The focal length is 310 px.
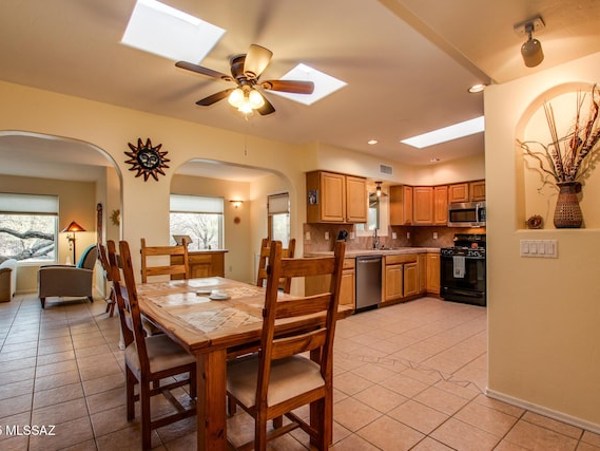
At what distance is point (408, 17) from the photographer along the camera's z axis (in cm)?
189

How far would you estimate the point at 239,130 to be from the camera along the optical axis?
4139mm

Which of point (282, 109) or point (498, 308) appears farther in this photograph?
point (282, 109)

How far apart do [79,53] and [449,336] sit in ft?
14.6

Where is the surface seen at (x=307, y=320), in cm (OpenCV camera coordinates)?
(4, 49, 161)

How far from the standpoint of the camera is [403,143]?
4723 millimetres

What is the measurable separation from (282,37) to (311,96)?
1042 millimetres

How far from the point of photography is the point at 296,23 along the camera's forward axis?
2.01 meters

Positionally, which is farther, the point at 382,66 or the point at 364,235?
the point at 364,235

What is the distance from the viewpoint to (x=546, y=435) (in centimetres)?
185

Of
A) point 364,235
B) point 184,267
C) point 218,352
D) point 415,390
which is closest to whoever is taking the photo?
point 218,352

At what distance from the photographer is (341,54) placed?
7.73 ft

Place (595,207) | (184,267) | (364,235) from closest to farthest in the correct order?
(595,207) → (184,267) → (364,235)

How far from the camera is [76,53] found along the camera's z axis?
2360 mm

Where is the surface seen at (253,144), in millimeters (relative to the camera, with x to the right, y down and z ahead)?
(-648, -1139, 4377)

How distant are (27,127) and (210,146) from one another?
1.76 m

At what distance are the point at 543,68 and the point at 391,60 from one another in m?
1.00

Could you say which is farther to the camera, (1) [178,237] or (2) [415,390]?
(1) [178,237]

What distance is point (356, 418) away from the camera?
6.65 feet

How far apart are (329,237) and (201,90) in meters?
3.18

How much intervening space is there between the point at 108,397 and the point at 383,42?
3.25m

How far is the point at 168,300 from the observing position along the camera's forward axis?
209 centimetres

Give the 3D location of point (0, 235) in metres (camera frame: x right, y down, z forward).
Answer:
(-6.25, 0.20, 6.53)
